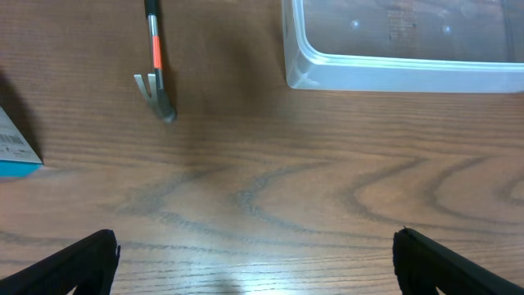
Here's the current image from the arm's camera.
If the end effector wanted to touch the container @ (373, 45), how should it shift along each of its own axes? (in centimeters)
right 12.8cm, up 4.4cm, forward 25.9cm

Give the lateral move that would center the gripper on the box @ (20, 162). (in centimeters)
left 20.3cm

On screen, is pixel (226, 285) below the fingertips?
yes

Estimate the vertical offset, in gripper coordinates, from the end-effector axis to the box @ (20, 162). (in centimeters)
down 3.6cm

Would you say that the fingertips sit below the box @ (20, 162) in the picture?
yes

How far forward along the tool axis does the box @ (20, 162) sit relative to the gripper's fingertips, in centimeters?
12.1cm

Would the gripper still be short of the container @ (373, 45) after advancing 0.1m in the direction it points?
yes

